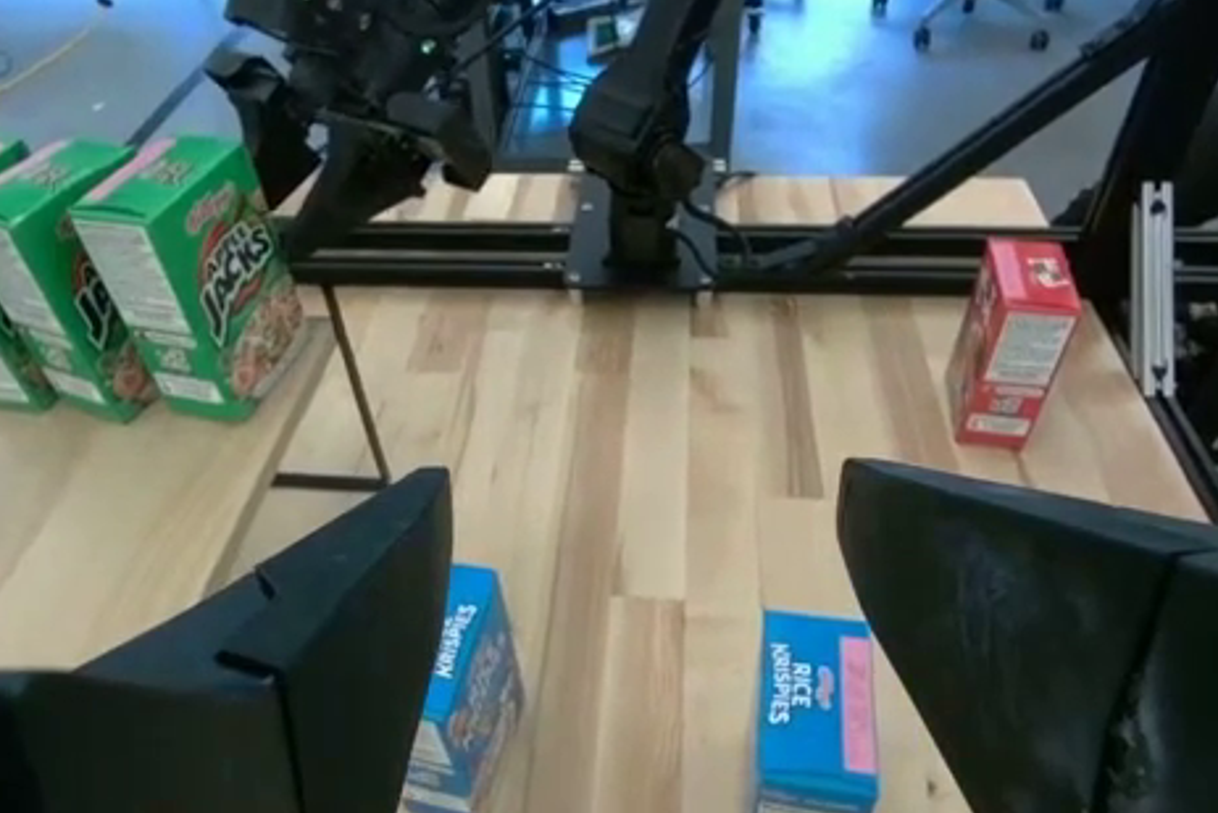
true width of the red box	6.8 cm.
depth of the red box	50.0 cm.
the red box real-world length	13.5 cm.
